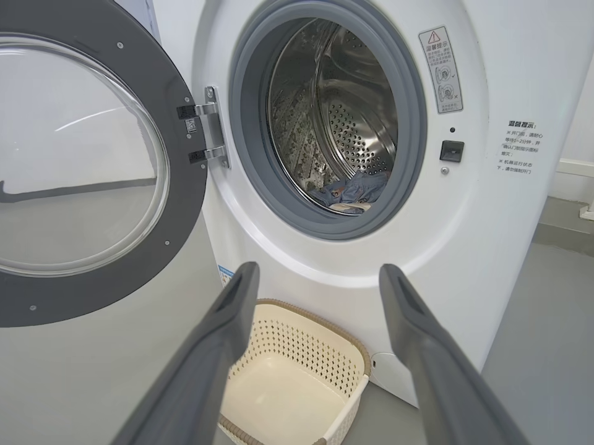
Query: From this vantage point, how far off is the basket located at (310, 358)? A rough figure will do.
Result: Seen from the camera, the basket located at (310, 358) lies at a depth of 58 cm.
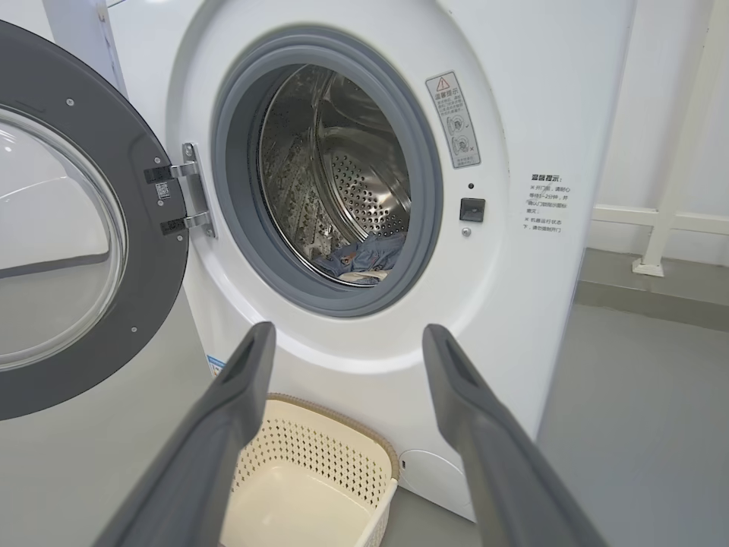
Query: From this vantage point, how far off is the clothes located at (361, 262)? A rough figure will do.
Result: Seen from the camera, the clothes located at (361, 262) lies at a depth of 66 cm.
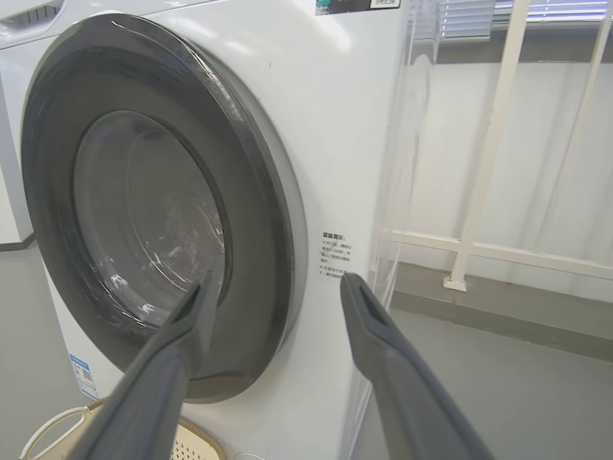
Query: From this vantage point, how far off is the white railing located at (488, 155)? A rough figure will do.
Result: Seen from the camera, the white railing located at (488, 155) lies at a depth of 91 cm.
